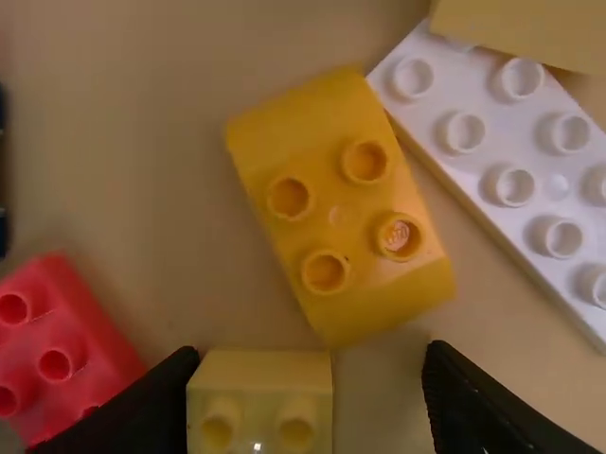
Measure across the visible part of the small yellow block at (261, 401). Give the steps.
Real size ≈ 3.2 cm
Edge pixels: (187, 401), (332, 401)
Apparent size = 332 - 187 = 145 px
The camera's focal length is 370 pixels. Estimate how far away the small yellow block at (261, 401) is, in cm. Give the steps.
Depth = focal length × real size / apparent size = 370 × 3.2 / 145 = 8.2 cm
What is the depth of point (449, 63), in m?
0.083
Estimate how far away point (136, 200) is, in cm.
9.7
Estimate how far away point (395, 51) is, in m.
0.084
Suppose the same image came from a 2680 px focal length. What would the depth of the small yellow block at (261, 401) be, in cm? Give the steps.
Depth = focal length × real size / apparent size = 2680 × 3.2 / 145 = 59.1 cm
